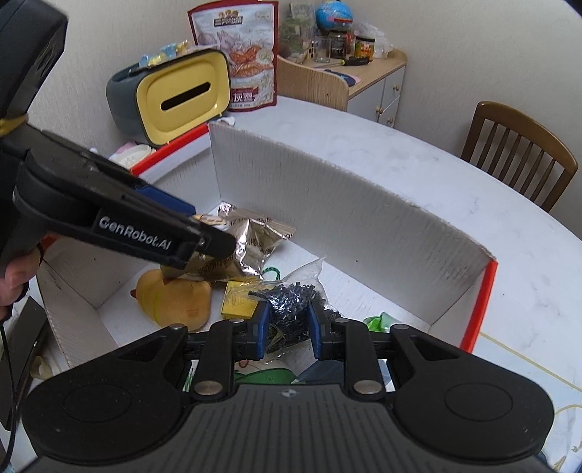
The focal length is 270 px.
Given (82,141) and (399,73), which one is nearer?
(82,141)

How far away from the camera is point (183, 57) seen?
30.8 centimetres

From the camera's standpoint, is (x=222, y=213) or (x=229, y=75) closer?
(x=222, y=213)

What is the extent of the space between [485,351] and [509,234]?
0.19 meters

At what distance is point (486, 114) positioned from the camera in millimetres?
626

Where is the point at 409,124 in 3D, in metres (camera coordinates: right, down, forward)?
(0.487, -0.479, 0.950)

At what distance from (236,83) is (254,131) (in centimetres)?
11.2

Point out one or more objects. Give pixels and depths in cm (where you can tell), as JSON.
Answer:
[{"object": "side cabinet", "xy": [364, 73], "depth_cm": 59.0}, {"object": "yellow duck", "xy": [175, 298], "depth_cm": 19.1}, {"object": "small yellow carton", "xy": [238, 302]}]

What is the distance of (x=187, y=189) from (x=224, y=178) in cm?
4.2

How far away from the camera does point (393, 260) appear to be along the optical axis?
20.0 centimetres

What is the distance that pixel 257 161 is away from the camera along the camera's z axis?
0.763 ft

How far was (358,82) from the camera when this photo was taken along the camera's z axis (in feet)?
1.74

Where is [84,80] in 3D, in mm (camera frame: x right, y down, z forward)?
(-359, -286, 311)

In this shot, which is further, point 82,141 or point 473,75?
point 473,75

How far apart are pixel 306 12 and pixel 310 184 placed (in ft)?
2.40

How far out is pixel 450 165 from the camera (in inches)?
14.72

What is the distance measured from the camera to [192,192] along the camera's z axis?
0.27 metres

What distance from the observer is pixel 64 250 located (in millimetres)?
166
